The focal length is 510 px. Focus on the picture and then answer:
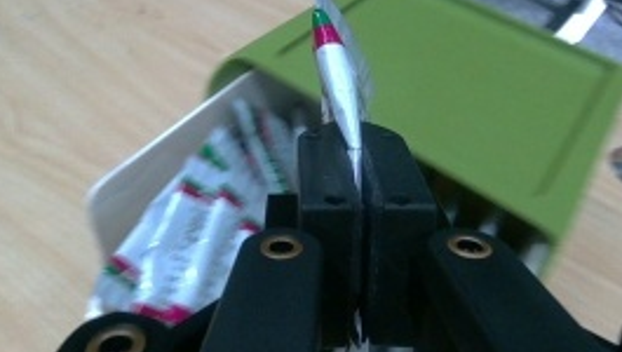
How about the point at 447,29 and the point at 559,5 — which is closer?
the point at 447,29

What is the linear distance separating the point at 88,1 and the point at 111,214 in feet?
1.12

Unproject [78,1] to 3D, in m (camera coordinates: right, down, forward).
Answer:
(-0.215, -0.162, 0.454)

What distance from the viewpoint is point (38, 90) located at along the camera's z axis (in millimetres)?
371

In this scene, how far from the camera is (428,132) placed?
197mm

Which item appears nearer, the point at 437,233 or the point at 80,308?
the point at 437,233

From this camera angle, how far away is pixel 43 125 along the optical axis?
34.8 centimetres

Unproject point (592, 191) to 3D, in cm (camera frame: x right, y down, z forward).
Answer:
(19.5, 1.0, 36.0)

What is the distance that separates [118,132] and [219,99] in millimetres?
170

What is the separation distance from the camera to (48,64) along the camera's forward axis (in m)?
0.39

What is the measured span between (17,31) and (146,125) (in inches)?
6.56

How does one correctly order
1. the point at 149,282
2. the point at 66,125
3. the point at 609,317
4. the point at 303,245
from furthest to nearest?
the point at 66,125, the point at 609,317, the point at 149,282, the point at 303,245

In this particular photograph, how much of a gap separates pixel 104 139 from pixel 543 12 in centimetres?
176.5

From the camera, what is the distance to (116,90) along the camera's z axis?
1.247 ft

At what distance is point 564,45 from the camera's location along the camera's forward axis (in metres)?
0.24

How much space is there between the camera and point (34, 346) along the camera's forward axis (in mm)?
251

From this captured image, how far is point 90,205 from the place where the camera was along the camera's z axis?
182mm

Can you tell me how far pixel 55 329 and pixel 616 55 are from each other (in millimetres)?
1815

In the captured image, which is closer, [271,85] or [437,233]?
[437,233]

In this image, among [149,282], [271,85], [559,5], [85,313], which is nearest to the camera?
[149,282]

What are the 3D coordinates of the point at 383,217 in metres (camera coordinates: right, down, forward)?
(0.011, 0.006, 0.079)

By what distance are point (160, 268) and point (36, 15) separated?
35.2 cm

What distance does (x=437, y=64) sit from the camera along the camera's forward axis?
9.01 inches
